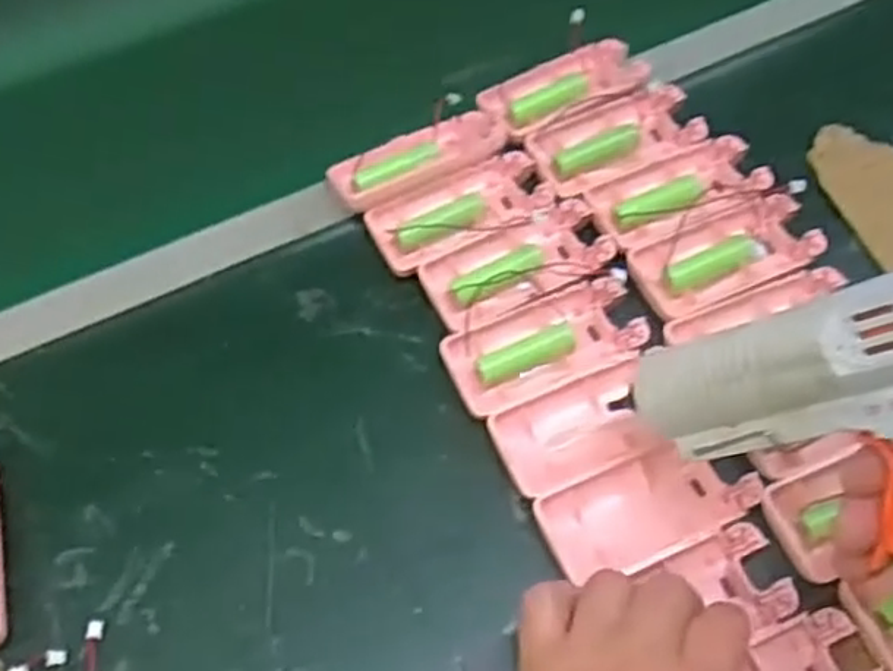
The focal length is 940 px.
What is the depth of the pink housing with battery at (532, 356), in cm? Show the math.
Edge pixels: (459, 396), (646, 320)
Physical size ≈ 9.8 cm
Apparent size = √((646 - 459)² + (396 - 320)²) = 202 px
Distance from the camera = focal length × physical size / apparent size = 940 × 9.8 / 202 = 45.6 cm
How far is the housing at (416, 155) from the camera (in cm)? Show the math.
Edge pixels: (336, 193), (501, 123)
Physical size ≈ 9.8 cm
Apparent size = √((501 - 336)² + (193 - 123)²) = 179 px
Distance from the camera = focal length × physical size / apparent size = 940 × 9.8 / 179 = 51.5 cm
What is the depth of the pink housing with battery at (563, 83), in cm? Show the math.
Edge pixels: (481, 110), (627, 46)
Physical size ≈ 9.2 cm
Apparent size = √((627 - 481)² + (110 - 46)²) = 159 px
Distance from the camera = focal length × physical size / apparent size = 940 × 9.2 / 159 = 54.4 cm
